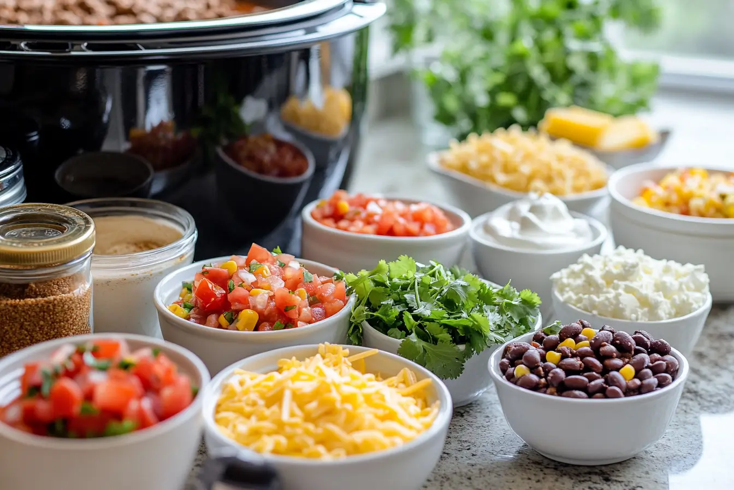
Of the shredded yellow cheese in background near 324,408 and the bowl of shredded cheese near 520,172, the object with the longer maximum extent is the bowl of shredded cheese.
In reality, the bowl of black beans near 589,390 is 10cm wide.
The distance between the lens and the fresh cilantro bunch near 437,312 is 74cm.
